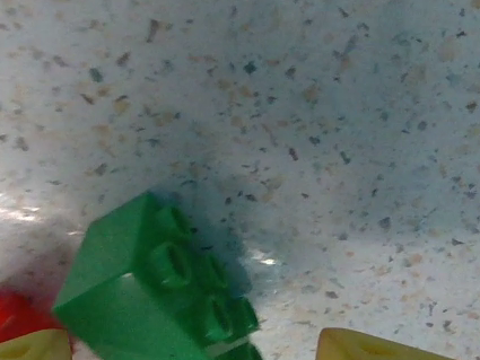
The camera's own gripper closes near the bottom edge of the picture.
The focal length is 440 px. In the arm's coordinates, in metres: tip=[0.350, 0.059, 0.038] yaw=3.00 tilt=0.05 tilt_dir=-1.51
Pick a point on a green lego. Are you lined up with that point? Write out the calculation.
Green lego: at (144, 298)
Where the gripper would land: (193, 351)
Gap right in the picture ≈ -0.009 m
Gap up in the picture ≈ 0.018 m
Picture right, in the arm's axes = (cos(yaw), sin(yaw)) = (cos(3.00), sin(3.00)) = (-0.990, 0.141)
Picture up, in the arm's axes = (-sin(yaw), cos(yaw)) = (-0.141, -0.990)
Move = gap right · picture right + gap up · picture up = -0.009 · (-0.990, 0.141) + 0.018 · (-0.141, -0.990) = (0.006, -0.019) m
Goal = tip + move = (0.350, 0.059) + (0.006, -0.019) = (0.356, 0.040) m
Distance to move = √(0.006² + (-0.019)²) = 0.01992 m
Lined up (within 0.02 m)? 0.01992 < 0.02, so yes
